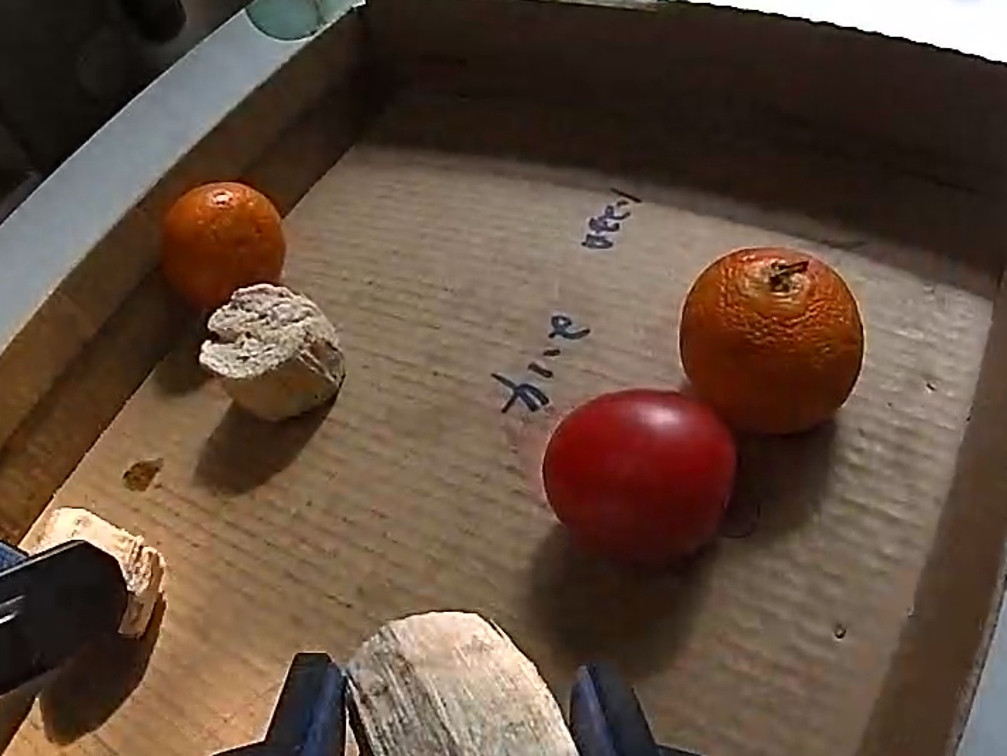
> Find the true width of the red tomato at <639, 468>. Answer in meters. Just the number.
0.032
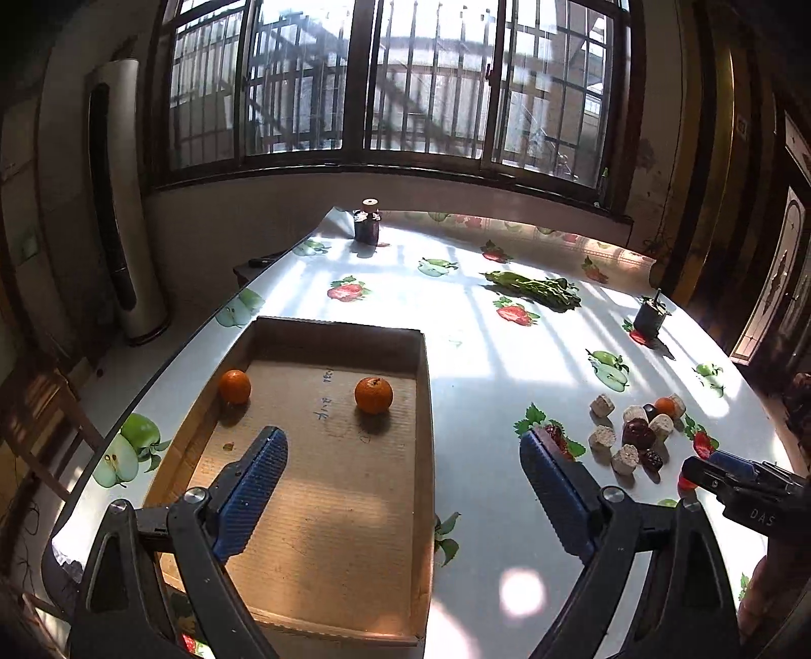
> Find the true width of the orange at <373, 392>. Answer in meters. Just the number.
0.034
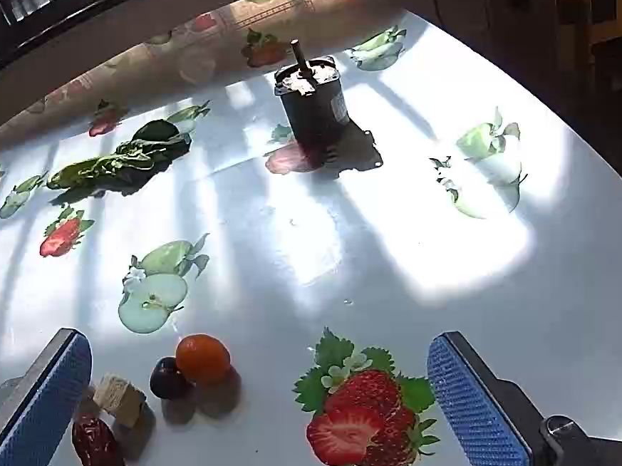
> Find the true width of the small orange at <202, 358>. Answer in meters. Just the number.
0.033
